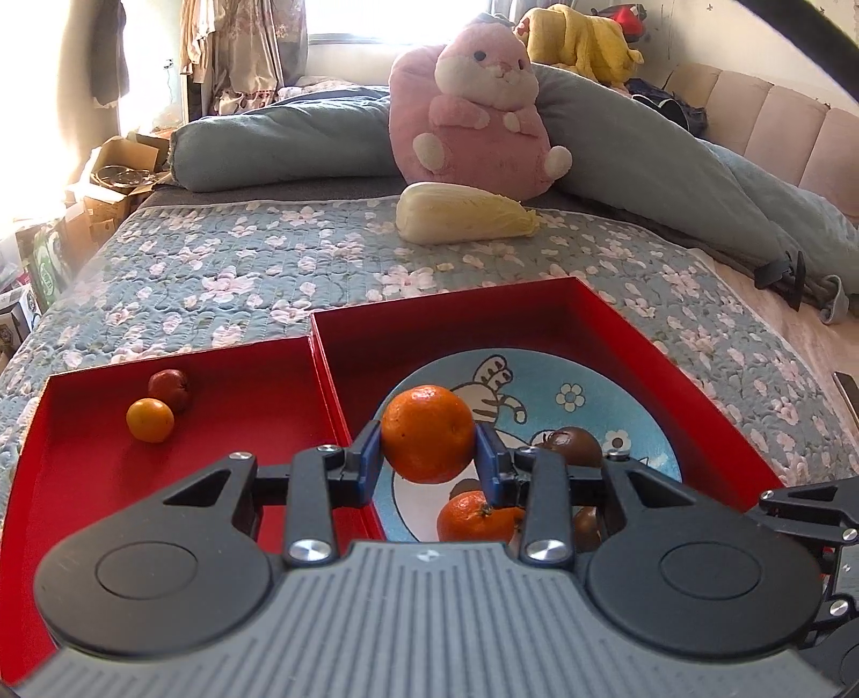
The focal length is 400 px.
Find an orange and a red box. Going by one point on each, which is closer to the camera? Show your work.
Orange: pixel (428, 425), depth: about 13.2 cm
Red box: pixel (278, 398), depth: about 28.1 cm
Comparison: 13.2 < 28.1
Closer to the camera: orange
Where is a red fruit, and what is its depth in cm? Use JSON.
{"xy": [168, 386], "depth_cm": 24.3}
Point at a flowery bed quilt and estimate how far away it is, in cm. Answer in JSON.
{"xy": [180, 280], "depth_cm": 39.9}
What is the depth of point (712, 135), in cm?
130.6
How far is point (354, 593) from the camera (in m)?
0.052
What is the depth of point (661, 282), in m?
0.493
